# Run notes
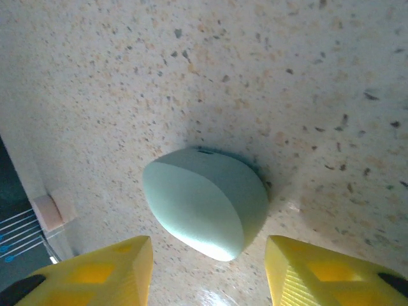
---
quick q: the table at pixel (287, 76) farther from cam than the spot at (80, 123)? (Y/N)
N.

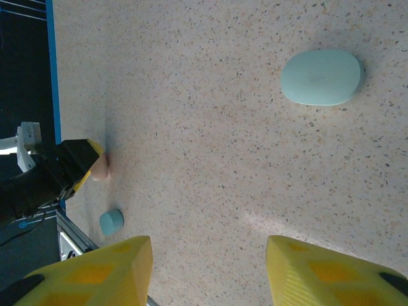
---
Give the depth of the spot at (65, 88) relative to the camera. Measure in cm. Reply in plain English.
The distance from the camera to the spot at (65, 88) comes out to 58.2 cm.

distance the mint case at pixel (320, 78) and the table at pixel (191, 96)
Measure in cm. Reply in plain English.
The 3D distance between the mint case at pixel (320, 78) and the table at pixel (191, 96) comes to 16.4 cm.

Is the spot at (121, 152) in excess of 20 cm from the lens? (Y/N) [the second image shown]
Y.

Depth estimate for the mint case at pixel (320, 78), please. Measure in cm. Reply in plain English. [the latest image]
The mint case at pixel (320, 78) sits 18.6 cm from the camera.

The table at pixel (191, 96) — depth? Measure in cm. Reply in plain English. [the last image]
The picture puts the table at pixel (191, 96) at a depth of 31.2 cm.

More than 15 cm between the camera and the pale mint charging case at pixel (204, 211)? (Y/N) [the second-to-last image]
N.

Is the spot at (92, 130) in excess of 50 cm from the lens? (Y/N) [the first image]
N.

